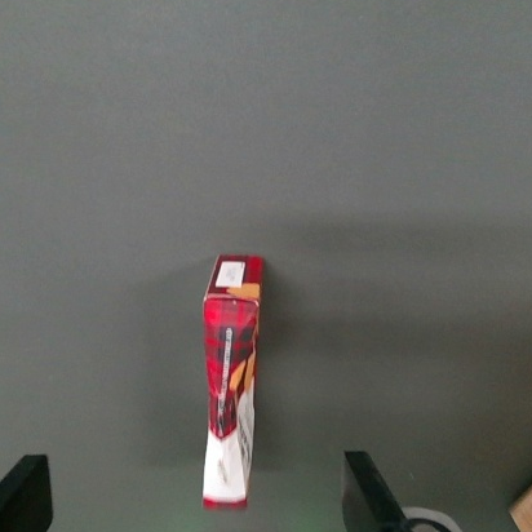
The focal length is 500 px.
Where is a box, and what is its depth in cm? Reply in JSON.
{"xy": [233, 293], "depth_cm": 38.0}
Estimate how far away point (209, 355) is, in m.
0.38
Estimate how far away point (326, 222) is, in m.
0.45
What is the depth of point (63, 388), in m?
0.53
